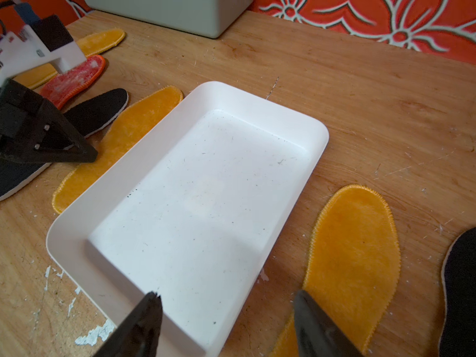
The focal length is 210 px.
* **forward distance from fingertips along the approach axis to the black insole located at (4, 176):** 18.7 cm
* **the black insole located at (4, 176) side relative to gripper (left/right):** left
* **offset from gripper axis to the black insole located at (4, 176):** 29.5 cm left, 2.9 cm down
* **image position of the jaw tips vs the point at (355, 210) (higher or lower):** lower
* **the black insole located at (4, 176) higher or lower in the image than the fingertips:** higher
